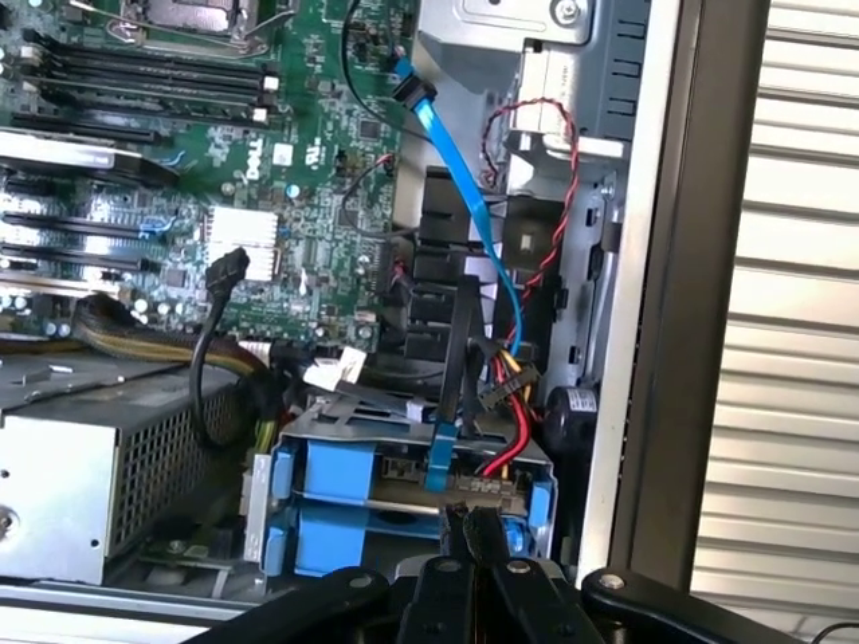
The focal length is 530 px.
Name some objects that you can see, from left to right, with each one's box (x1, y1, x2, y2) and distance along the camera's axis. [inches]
- black memory slot: [0, 243, 158, 272]; 13.4 in
- green motherboard: [0, 0, 413, 349]; 12.7 in
- black memory slot: [0, 213, 141, 239]; 13.4 in
- silver heat sink: [0, 353, 243, 584]; 7.9 in
- metal computer case: [0, 0, 765, 640]; 7.7 in
- black memory slot: [11, 113, 165, 145]; 13.2 in
- black memory slot: [21, 70, 252, 109]; 13.0 in
- black memory slot: [23, 30, 274, 82]; 13.1 in
- black memory slot: [39, 63, 262, 101]; 13.0 in
- black memory slot: [39, 87, 270, 130]; 12.8 in
- black memory slot: [47, 55, 262, 94]; 13.1 in
- black power cable: [189, 248, 250, 449]; 10.7 in
- silver heat sink: [205, 205, 278, 282]; 13.3 in
- black round speaker: [544, 386, 599, 455]; 8.9 in

